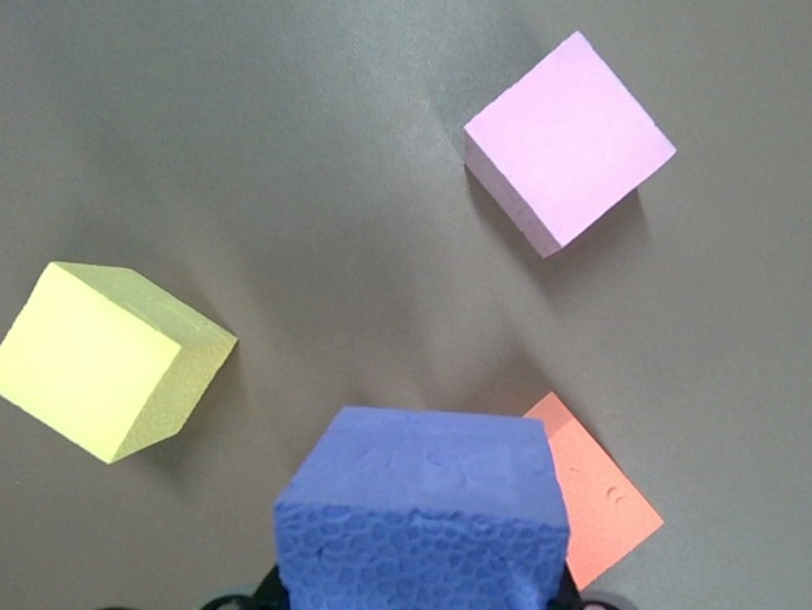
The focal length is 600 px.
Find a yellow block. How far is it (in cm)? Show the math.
Pixel: (105, 361)
Endpoints: (23, 305), (191, 412)
Apparent span = sqrt((191 - 23)**2 + (412 - 305)**2) = 199 px
Real span ~ 8.5 cm
Depth = focal length * real span / apparent span = 600 * 8.5 / 199 = 25.6 cm
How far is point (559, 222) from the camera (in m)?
0.239
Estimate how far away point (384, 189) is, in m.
0.296
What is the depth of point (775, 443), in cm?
30.8
